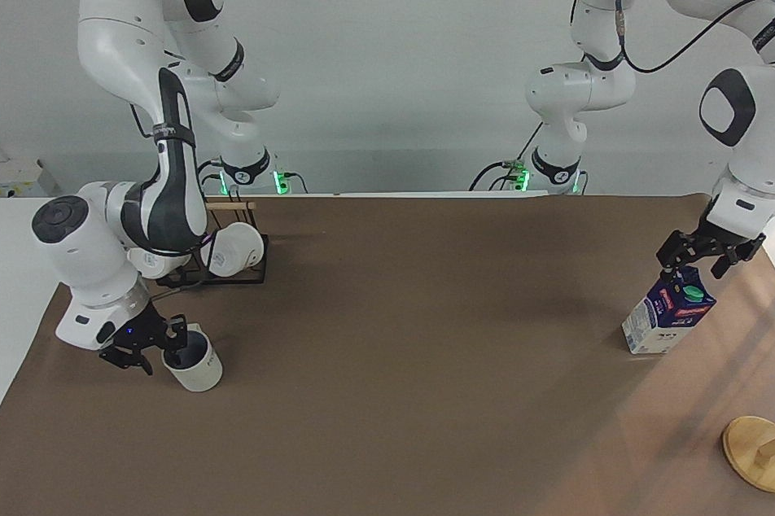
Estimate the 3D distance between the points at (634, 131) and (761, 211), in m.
1.372
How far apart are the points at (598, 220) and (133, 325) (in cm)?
101.3
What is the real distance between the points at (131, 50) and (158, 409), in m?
0.595
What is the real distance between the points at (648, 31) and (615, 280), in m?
0.966
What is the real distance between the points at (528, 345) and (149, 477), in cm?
73.0
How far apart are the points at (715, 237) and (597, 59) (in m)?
0.550
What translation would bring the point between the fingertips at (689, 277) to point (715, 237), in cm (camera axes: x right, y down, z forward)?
-2.4, -5.5, -11.1
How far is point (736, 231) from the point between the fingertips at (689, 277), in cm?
19.6
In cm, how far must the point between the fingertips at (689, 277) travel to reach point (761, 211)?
20.7
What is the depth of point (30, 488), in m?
0.827
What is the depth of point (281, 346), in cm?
99.5
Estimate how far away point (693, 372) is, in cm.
97.9
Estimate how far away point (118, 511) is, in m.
0.809
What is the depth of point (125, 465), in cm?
85.5
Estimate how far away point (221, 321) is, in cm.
102.6
